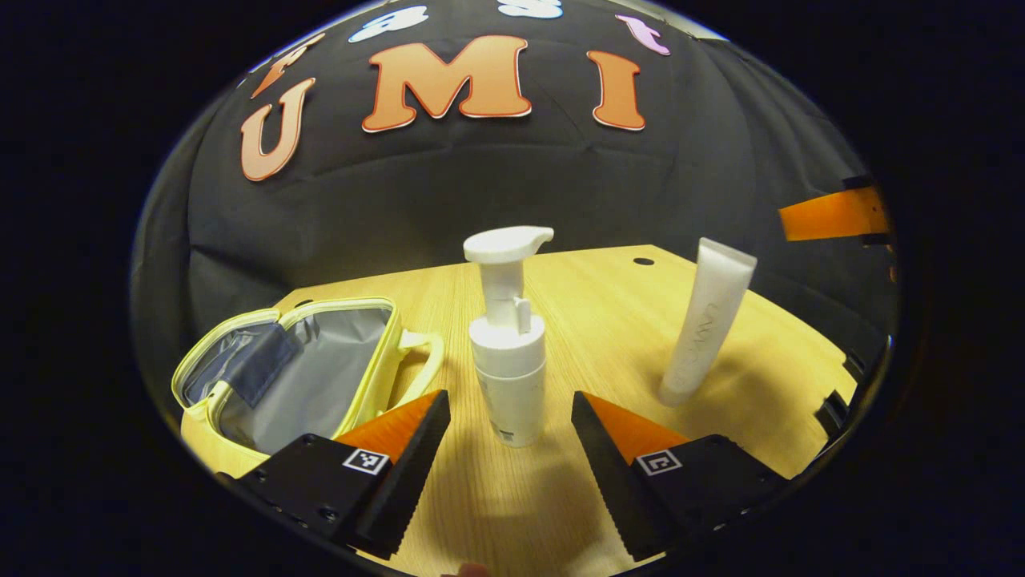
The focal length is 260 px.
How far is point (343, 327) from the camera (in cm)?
34.3
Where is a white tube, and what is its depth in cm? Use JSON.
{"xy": [705, 324], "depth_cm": 15.6}
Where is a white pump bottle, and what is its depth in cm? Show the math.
Position in the image: (508, 353)
Edges: (469, 333), (544, 338)
Apparent size = √((544 − 469)² + (338 − 333)²) = 75 px
Real size ≈ 3.9 cm
Depth = focal length × real size / apparent size = 260 × 3.9 / 75 = 13.5 cm
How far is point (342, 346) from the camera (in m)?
0.330
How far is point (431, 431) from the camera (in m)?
0.102
